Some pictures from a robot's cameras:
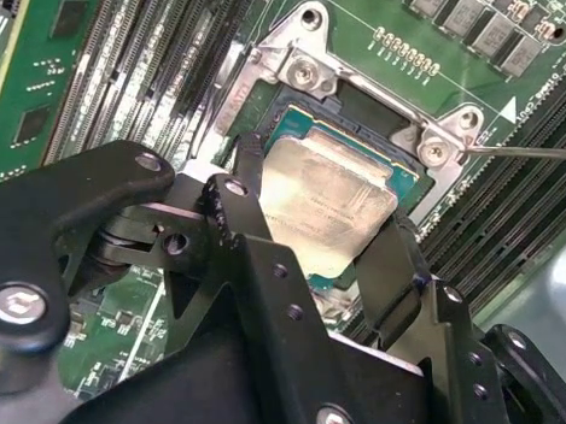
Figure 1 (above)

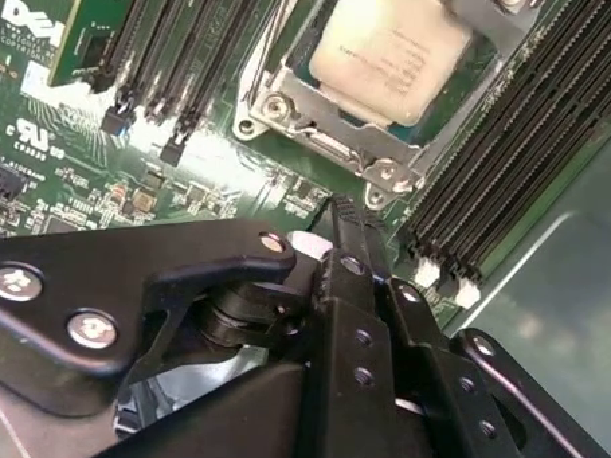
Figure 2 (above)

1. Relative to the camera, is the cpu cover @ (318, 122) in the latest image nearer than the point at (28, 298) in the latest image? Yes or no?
No
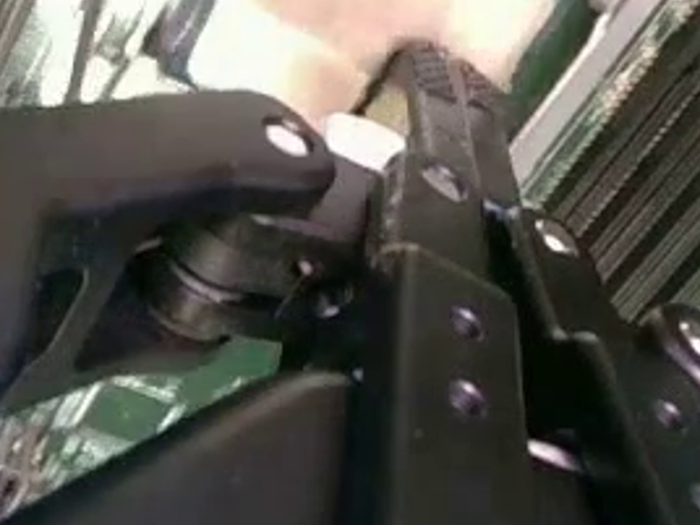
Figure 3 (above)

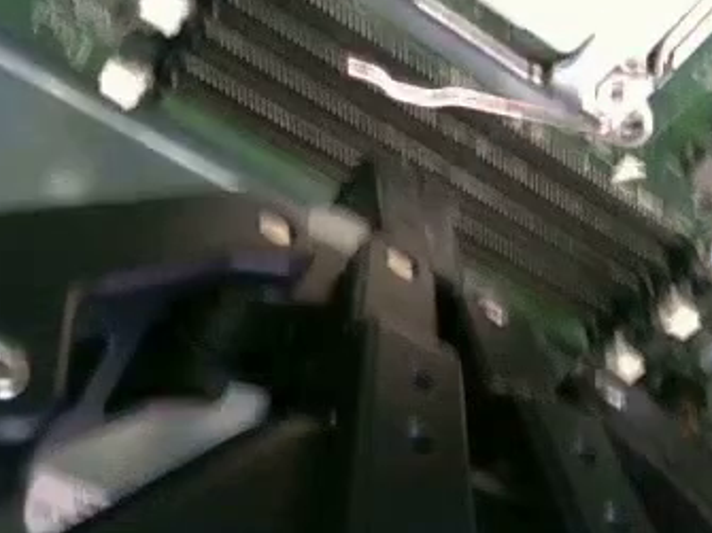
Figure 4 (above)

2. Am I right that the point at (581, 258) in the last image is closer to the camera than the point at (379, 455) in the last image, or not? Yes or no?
No
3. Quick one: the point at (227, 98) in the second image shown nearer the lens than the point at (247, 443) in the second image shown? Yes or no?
No
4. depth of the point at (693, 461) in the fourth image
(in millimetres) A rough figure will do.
110 mm
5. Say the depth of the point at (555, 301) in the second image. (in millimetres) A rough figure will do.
190 mm
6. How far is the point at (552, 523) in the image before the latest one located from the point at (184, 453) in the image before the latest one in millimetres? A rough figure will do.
32 mm
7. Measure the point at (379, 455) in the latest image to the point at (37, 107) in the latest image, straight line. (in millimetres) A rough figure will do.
141 mm
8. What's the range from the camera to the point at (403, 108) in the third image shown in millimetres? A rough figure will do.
143 mm
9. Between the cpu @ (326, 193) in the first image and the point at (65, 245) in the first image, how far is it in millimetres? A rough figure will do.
79 mm
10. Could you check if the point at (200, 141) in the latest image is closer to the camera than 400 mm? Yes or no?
Yes
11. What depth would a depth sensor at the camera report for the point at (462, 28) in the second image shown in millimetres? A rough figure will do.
174 mm
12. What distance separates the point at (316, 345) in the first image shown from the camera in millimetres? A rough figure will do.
73 mm
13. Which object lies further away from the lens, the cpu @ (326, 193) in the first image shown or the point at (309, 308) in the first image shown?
The cpu @ (326, 193) in the first image shown
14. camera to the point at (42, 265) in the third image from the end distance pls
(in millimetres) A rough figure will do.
75 mm
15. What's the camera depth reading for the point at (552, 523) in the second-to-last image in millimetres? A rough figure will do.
86 mm
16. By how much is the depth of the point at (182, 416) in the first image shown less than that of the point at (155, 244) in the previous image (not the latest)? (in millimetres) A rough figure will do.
48 mm
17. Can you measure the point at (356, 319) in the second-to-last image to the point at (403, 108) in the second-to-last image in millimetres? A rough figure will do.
52 mm
